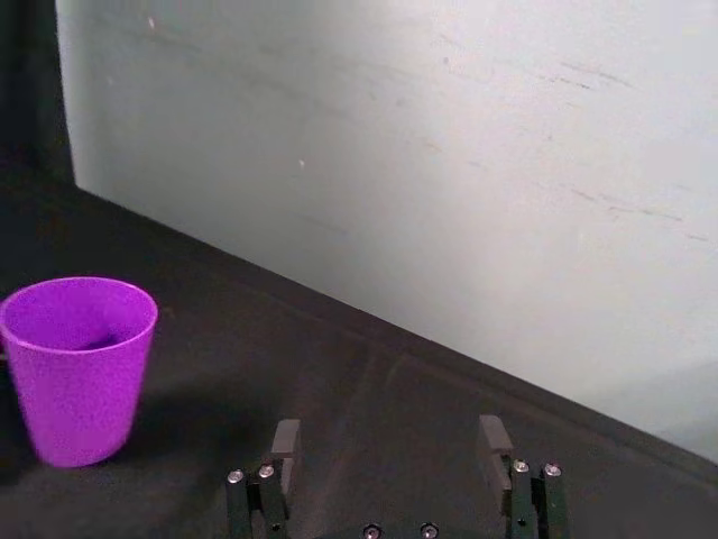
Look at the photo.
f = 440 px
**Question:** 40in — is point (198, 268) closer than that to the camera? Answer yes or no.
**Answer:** Yes

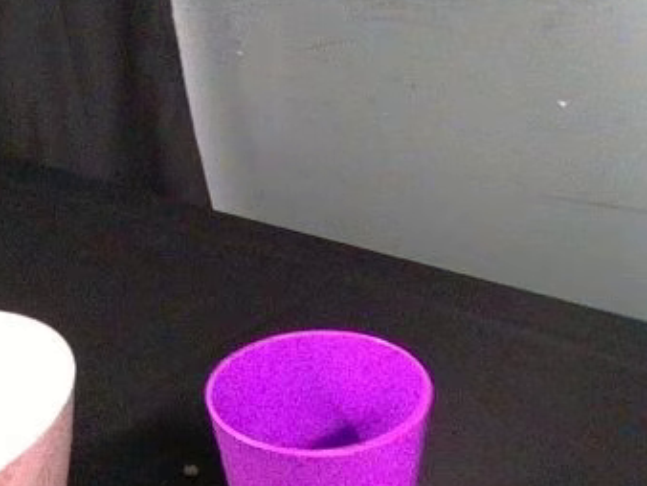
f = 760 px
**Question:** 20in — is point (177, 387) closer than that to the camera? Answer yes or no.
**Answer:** Yes

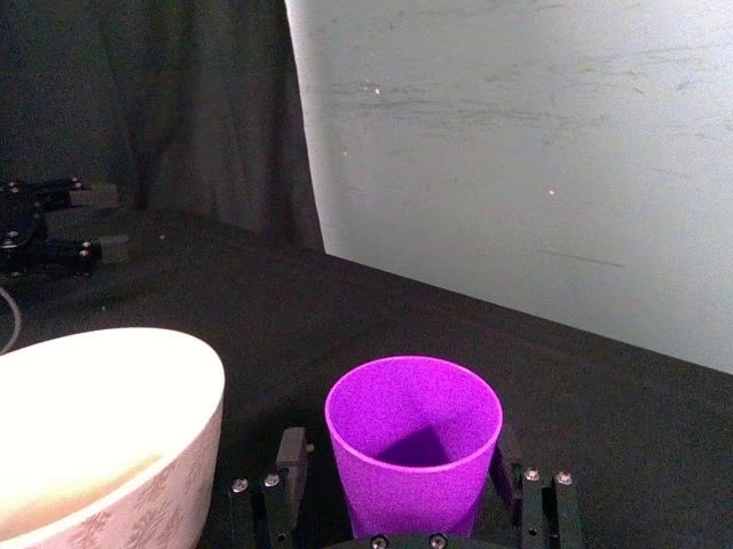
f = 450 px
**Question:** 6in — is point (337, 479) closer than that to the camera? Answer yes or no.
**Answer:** No

